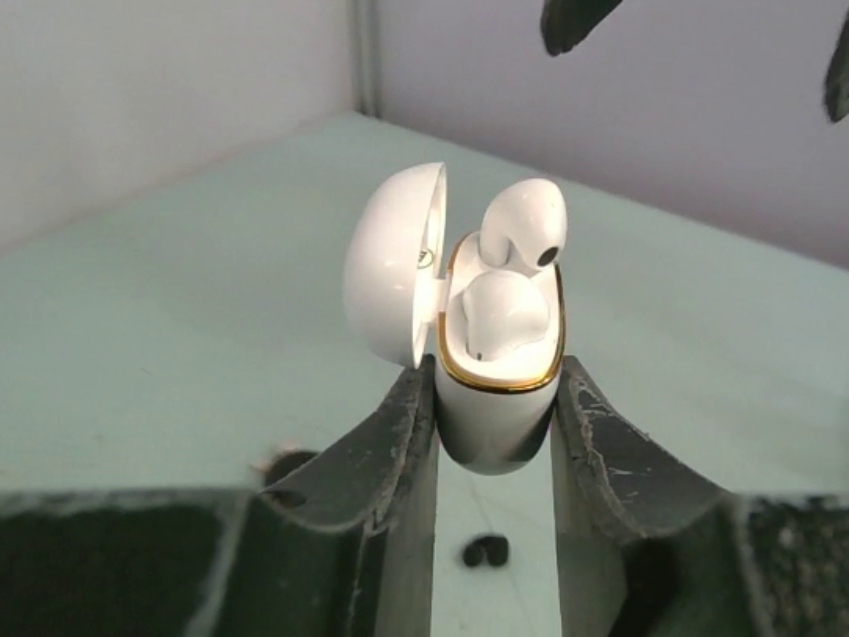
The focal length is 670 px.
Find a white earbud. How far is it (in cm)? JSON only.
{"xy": [521, 238], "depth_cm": 13.2}
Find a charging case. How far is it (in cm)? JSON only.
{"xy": [401, 285], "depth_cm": 10.9}
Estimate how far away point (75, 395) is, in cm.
46.1
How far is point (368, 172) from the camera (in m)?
0.77
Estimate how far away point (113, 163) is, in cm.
66.0
